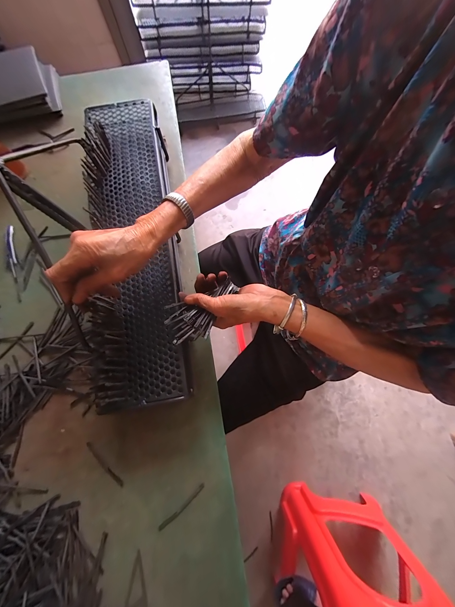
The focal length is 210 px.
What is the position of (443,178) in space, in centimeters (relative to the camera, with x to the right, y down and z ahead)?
(15.2, -8.7, 14.8)

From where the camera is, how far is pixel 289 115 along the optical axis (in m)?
0.250

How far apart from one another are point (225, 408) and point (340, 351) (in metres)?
0.301

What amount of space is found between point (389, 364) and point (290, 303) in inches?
5.87

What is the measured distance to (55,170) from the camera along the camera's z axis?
54.6 centimetres

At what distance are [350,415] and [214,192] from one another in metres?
1.048

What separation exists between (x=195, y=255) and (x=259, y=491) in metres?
0.963

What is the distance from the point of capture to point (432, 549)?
805mm

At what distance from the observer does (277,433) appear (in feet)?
3.048

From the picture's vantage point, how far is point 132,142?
446mm

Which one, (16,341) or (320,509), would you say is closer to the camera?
(16,341)

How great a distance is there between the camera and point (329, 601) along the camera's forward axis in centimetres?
50.6

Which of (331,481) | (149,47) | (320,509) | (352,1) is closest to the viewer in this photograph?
(352,1)

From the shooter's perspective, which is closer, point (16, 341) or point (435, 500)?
point (16, 341)

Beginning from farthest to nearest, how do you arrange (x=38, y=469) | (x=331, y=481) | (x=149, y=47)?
(x=149, y=47) → (x=331, y=481) → (x=38, y=469)

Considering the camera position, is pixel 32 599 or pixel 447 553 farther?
pixel 447 553

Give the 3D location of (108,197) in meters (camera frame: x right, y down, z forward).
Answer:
(-0.226, -0.201, 0.417)

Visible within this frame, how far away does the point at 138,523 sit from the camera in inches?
13.99

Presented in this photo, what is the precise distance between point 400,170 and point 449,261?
0.082 meters

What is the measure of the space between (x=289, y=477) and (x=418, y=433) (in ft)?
1.945

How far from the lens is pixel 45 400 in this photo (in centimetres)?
40.8

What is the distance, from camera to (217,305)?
301 millimetres

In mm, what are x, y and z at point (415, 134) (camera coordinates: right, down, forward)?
(138, -123, 156)
